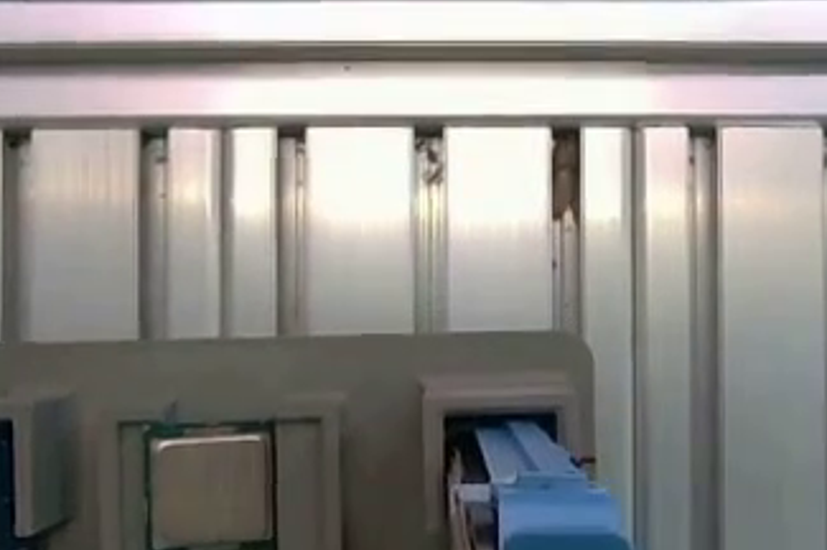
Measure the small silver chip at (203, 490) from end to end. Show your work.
Actual size ~ 3.2 cm
Edge pixels: (151, 493), (271, 488)
Apparent size = sqrt((271 - 151)**2 + (493 - 488)**2) = 120 px
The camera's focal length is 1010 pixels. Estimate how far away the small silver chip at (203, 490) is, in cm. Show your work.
Distance = focal length * actual size / apparent size = 1010 * 3.2 / 120 = 26.9 cm
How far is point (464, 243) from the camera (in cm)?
29.4
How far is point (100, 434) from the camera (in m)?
0.273
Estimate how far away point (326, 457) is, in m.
0.274
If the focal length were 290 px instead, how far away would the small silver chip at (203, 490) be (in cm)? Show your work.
Distance = focal length * actual size / apparent size = 290 * 3.2 / 120 = 7.7 cm
